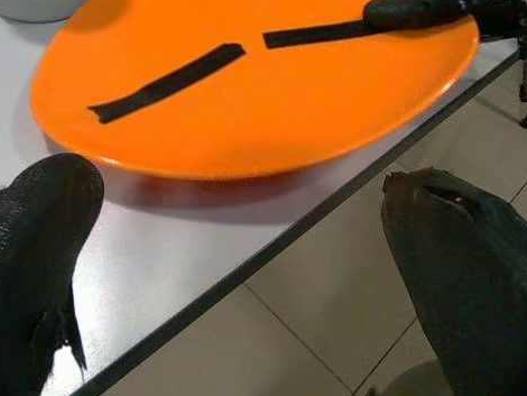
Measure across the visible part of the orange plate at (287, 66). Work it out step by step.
Actual size ~ 21.6 cm
Edge pixels: (54, 38), (449, 86)
Size in the image = sqrt((449 - 54)**2 + (86 - 38)**2) = 398 px
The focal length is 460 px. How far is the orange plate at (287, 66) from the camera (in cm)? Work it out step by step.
Depth = focal length * actual size / size in the image = 460 * 21.6 / 398 = 25.0 cm
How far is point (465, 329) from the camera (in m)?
0.07
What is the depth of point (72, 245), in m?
0.08
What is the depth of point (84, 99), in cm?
24.5
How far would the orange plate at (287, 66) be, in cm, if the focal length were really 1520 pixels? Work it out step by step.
Depth = focal length * actual size / size in the image = 1520 * 21.6 / 398 = 82.5 cm
